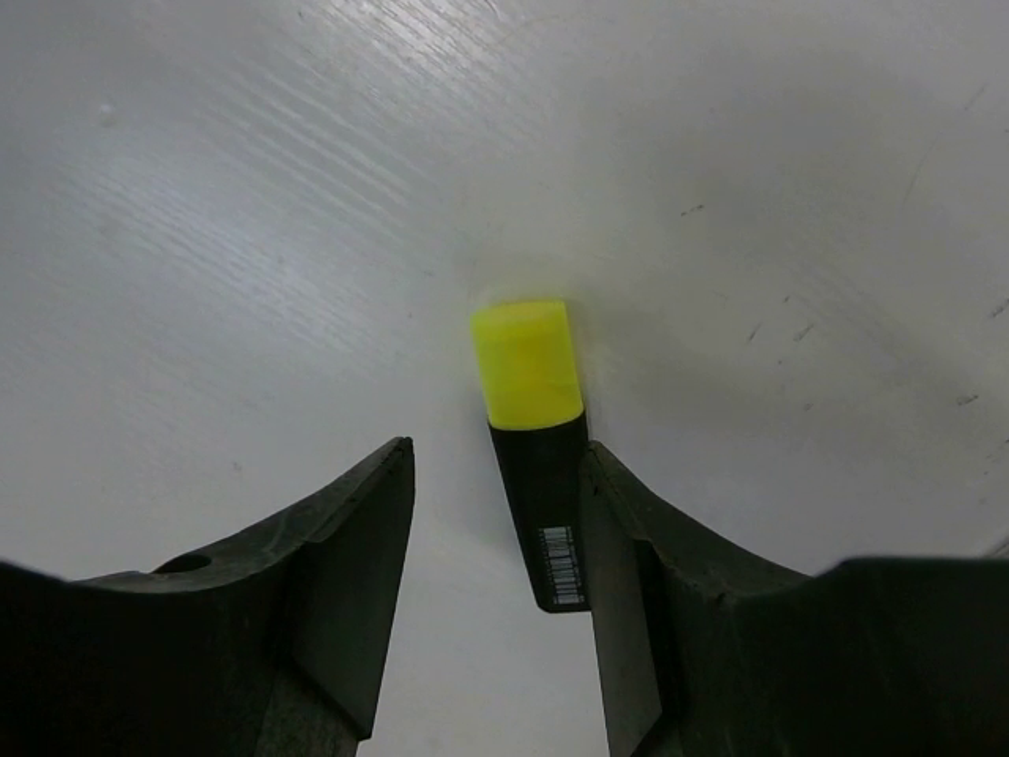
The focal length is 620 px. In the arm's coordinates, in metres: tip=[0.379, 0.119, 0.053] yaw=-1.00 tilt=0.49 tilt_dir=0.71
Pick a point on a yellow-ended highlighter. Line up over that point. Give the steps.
Yellow-ended highlighter: at (521, 338)
Spot straight below the gripper: (504, 411)
Error right in the image ≈ 0.004 m
Error up in the image ≈ 0.021 m
Image right, in the arm's axes = (cos(yaw), sin(yaw)) = (cos(-1.00), sin(-1.00)) = (0.540, -0.841)
Image up, in the arm's axes = (-sin(yaw), cos(yaw)) = (0.841, 0.540)
Move = error right × image right + error up × image up = 0.004 × (0.540, -0.841) + 0.021 × (0.841, 0.540) = (0.020, 0.008) m
Goal = tip + move = (0.379, 0.119) + (0.020, 0.008) = (0.399, 0.127) m
Length of the move = √(0.020² + 0.008²) = 0.022 m
Lined up before moving (within 0.02 m)? 0.022 ≥ 0.02, so no
